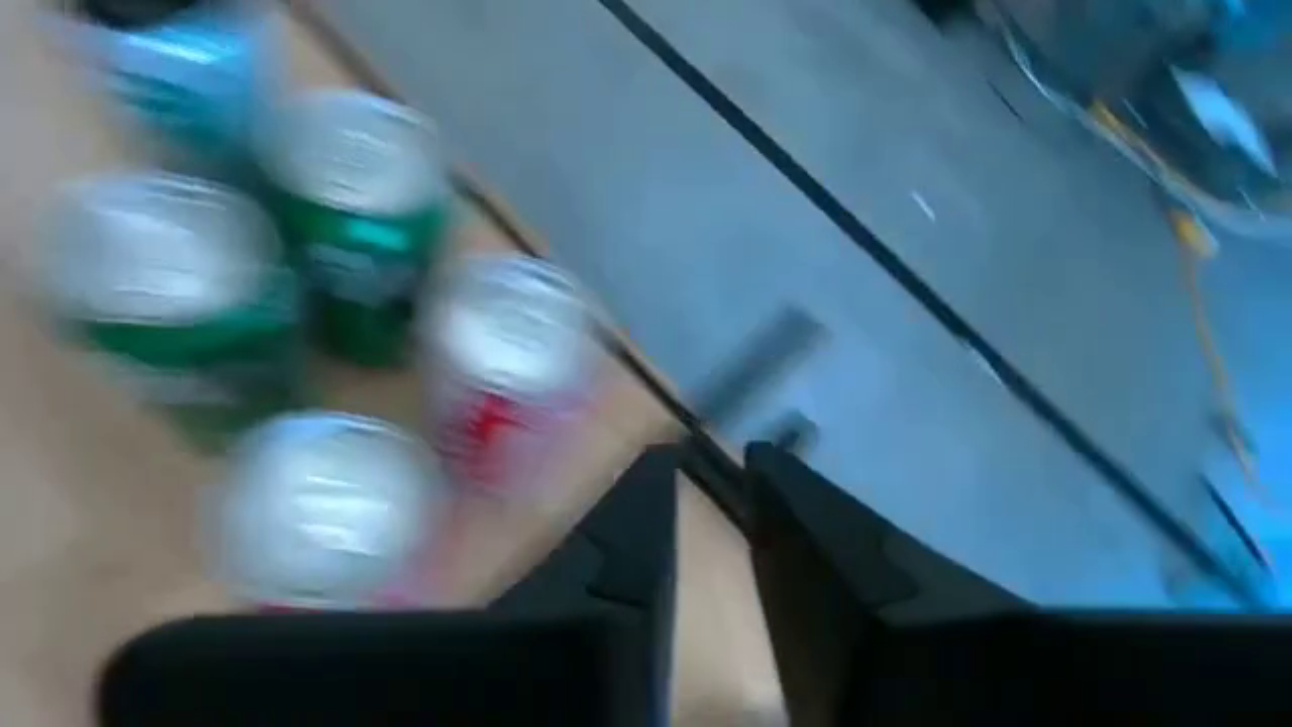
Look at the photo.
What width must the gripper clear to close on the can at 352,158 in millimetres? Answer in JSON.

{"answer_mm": 58}

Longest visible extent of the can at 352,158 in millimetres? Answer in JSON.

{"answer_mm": 120}

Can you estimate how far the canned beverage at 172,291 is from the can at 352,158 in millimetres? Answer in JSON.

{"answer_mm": 73}

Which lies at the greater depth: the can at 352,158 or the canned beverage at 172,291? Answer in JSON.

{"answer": "can"}

